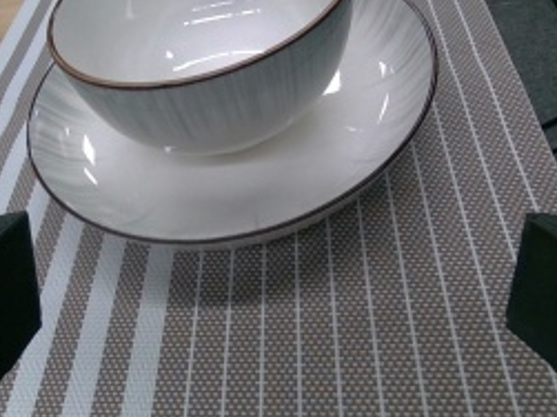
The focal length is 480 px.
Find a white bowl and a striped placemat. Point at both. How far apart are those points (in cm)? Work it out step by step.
White bowl: at (203, 23), depth ≈ 24.7 cm
Striped placemat: at (316, 347), depth ≈ 16.7 cm
Difference across the image ≈ 14.8 cm
Depth difference = 24.7 - 16.7 = 8.0 cm
Total distance = √(difference across the image² + depth difference²) = √(14.8² + 8.0²) = 16.8 cm
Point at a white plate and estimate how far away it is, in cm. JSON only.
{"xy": [231, 200], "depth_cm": 20.2}
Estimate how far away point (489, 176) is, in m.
0.193
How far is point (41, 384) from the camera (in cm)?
18.0
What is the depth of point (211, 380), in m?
0.168
